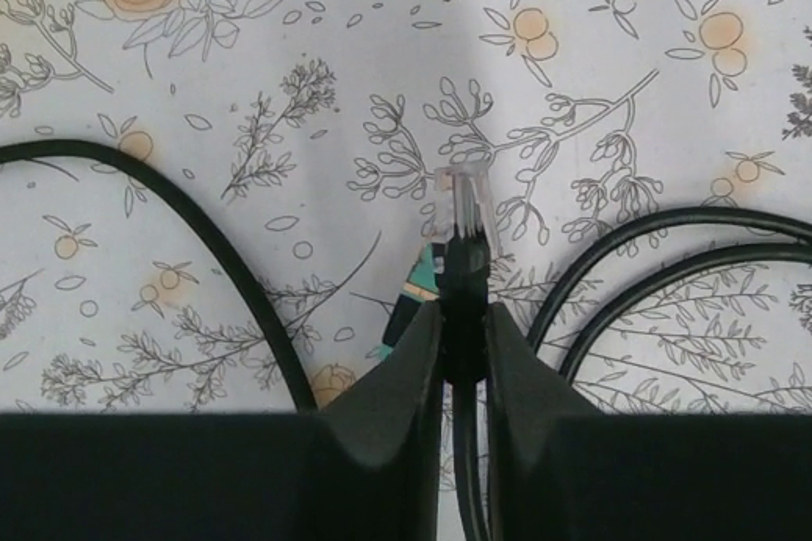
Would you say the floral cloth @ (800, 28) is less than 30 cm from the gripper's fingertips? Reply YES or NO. YES
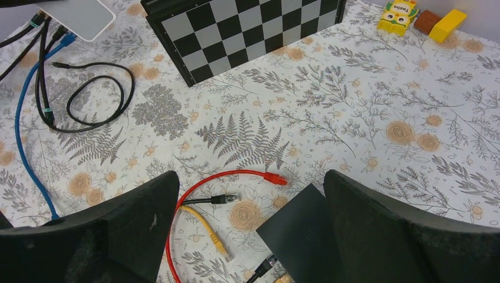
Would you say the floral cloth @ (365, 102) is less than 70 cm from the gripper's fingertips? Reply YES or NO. YES
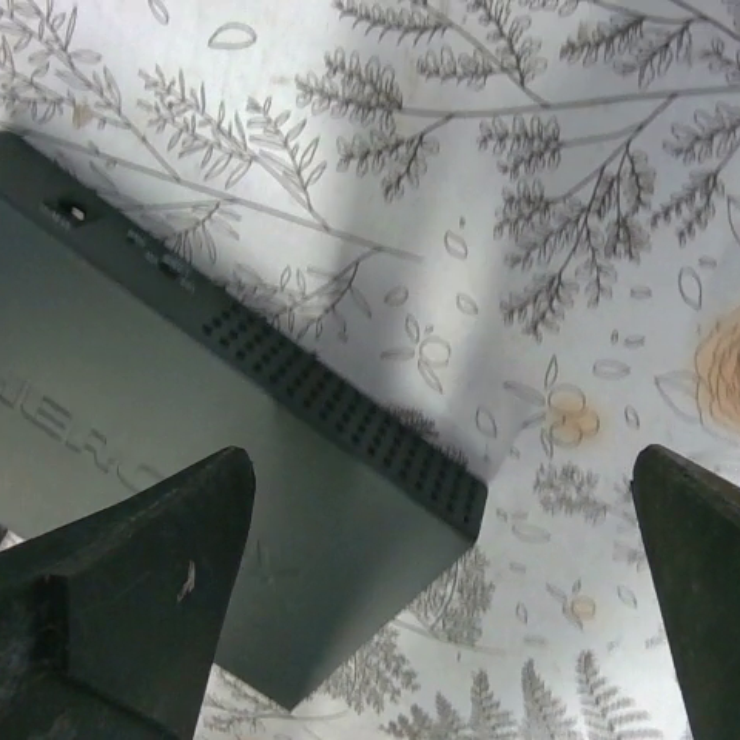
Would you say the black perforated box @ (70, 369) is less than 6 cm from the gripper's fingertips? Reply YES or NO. NO
